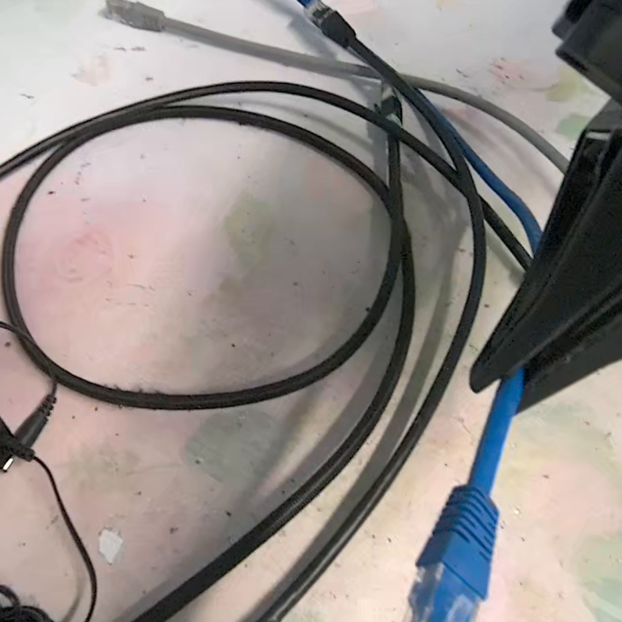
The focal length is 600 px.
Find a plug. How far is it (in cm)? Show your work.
Location: (453, 564)
Edges: (415, 583), (483, 600)
Span in pixels = √((483 - 415)² + (600 - 583)²) = 70 px
True span ≈ 1.5 cm
Distance = focal length × true span / span in pixels = 600 × 1.5 / 70 = 12.9 cm
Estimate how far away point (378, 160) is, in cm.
36.0
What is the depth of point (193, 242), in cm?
32.8
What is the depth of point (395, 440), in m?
0.269
